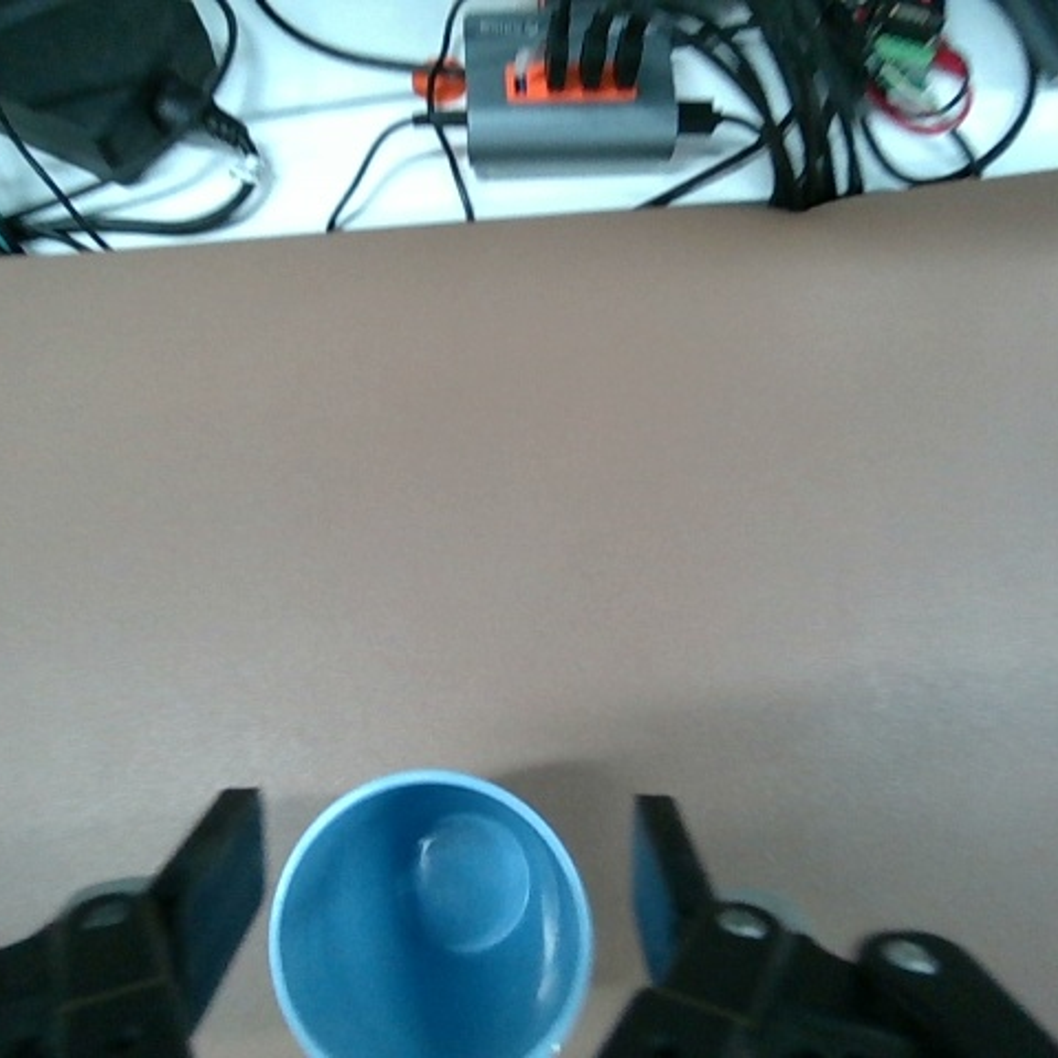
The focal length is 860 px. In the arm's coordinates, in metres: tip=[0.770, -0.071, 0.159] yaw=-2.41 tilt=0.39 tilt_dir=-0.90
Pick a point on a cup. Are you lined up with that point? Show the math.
Cup: at (433, 913)
Where the gripper would land: (465, 833)
Error right in the picture ≈ -0.012 m
Error up in the picture ≈ -0.027 m
Picture right, in the arm's axes = (cos(yaw), sin(yaw)) = (cos(-2.41), sin(-2.41)) = (-0.744, -0.668)
Picture up, in the arm's axes = (-sin(yaw), cos(yaw)) = (0.668, -0.744)
Move = error right × picture right + error up × picture up = -0.012 × (-0.744, -0.668) + (-0.027) × (0.668, -0.744) = (-0.009, 0.028) m
Goal = tip + move = (0.770, -0.071) + (-0.009, 0.028) = (0.761, -0.043) m
Length of the move = √((-0.009)² + 0.028²) = 0.029 m
Lined up (within 0.02 m)? 0.029 ≥ 0.02, so no
